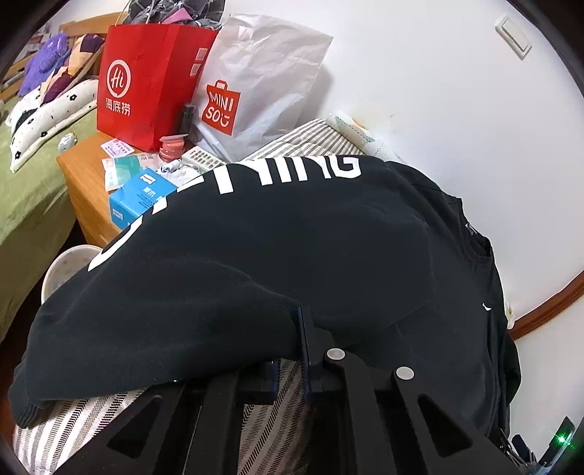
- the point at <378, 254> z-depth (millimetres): 190
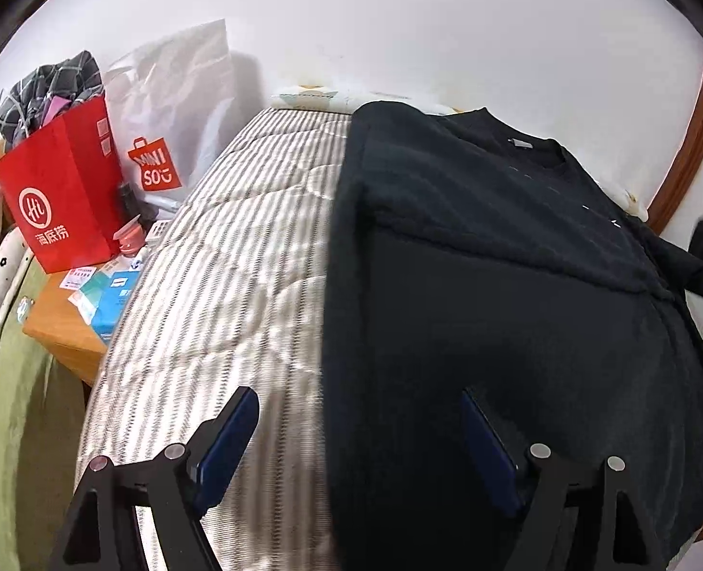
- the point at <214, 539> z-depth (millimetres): 78
